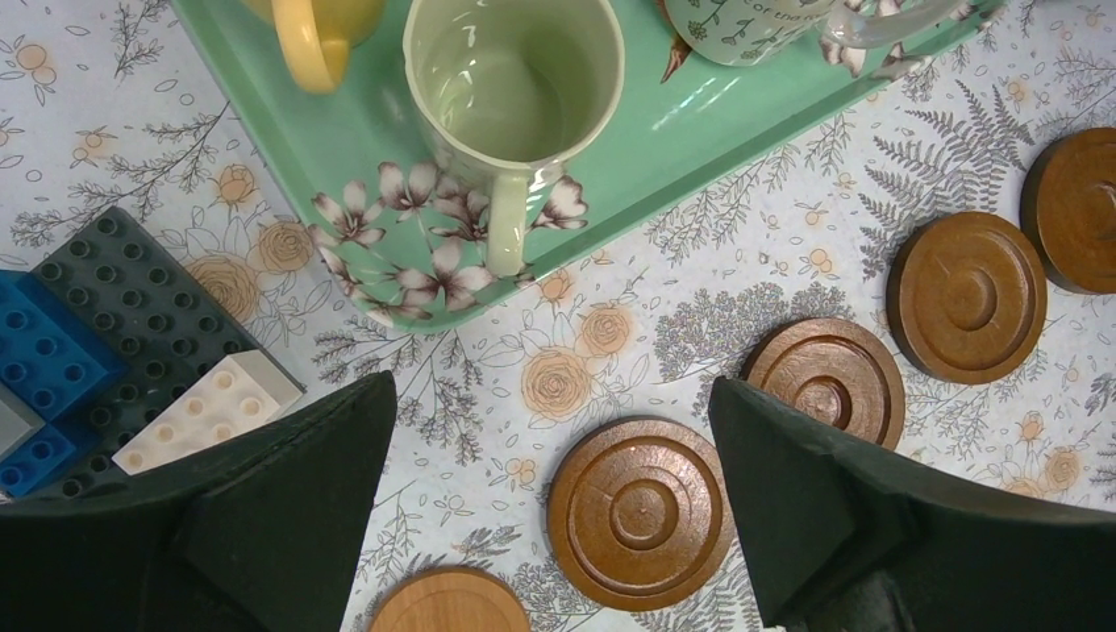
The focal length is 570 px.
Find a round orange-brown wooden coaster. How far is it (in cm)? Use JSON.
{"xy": [966, 279], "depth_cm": 35.7}
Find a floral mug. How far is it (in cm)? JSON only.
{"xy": [737, 32], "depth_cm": 28.4}
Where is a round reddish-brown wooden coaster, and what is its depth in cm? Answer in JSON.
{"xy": [1067, 200], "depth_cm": 36.6}
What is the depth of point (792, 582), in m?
0.100
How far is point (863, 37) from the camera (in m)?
0.317
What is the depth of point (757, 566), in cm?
11.8
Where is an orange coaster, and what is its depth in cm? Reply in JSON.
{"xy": [454, 599], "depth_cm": 30.4}
